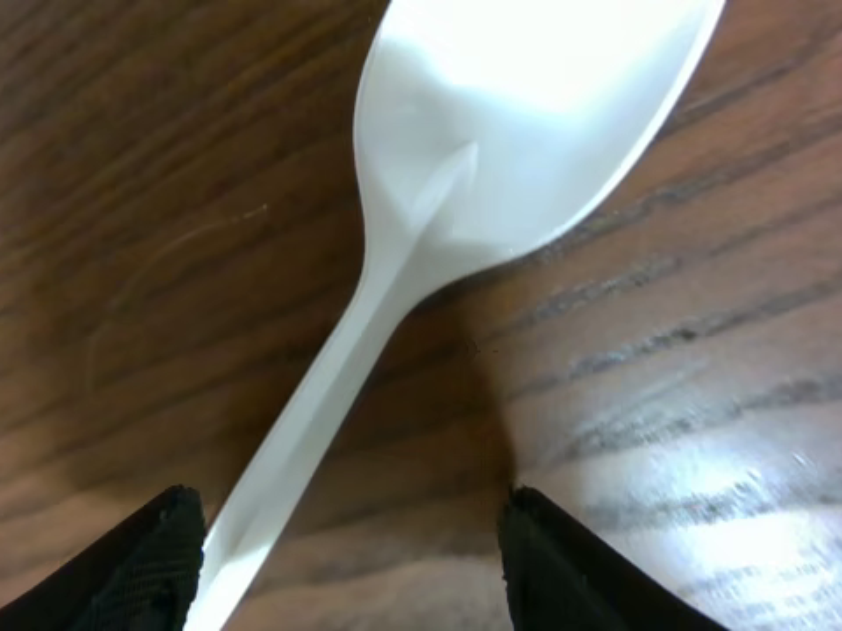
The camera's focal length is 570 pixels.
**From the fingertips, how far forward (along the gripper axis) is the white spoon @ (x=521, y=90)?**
14 mm

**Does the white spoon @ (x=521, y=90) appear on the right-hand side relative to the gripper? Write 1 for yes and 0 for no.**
1

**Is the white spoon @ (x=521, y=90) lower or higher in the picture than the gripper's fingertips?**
higher

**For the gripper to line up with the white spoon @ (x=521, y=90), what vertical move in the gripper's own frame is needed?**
up 66 mm

